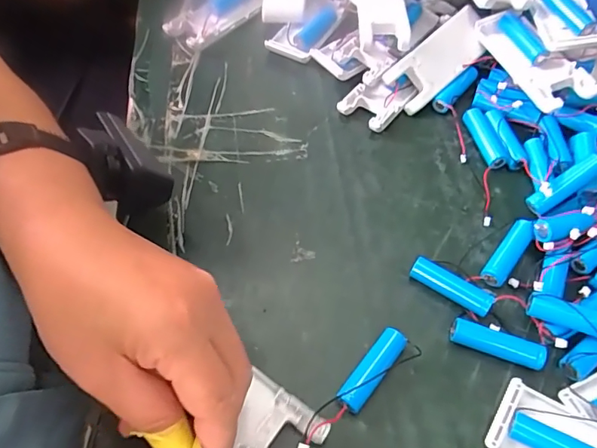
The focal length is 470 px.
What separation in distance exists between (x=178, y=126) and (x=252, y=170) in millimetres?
75

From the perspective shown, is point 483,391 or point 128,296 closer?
point 128,296

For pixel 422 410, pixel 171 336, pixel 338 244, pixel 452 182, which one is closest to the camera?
pixel 171 336

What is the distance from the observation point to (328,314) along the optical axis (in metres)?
0.293

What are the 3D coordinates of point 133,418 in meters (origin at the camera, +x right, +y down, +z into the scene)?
(-0.072, 0.085, 0.207)

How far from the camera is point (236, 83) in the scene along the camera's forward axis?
39.6cm

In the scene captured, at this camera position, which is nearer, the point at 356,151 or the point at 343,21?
the point at 356,151

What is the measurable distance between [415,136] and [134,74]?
23.6 cm

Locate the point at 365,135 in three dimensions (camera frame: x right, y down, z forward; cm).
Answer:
(5.2, -6.8, 36.7)

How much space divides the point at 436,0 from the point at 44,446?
43.8 cm

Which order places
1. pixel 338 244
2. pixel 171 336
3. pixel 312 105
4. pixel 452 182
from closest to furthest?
pixel 171 336, pixel 338 244, pixel 452 182, pixel 312 105

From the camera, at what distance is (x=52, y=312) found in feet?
0.661

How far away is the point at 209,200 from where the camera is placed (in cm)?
33.1

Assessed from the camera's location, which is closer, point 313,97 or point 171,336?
point 171,336

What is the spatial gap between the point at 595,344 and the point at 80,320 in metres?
0.269

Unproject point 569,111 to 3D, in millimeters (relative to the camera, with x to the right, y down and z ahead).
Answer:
(202, -84, 353)

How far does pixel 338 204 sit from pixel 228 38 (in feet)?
0.649

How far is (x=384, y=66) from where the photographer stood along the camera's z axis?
37.6 centimetres

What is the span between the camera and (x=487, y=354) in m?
0.277

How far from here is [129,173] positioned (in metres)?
0.273

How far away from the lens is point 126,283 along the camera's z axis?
19.7 cm

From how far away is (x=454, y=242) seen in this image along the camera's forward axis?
1.042 ft
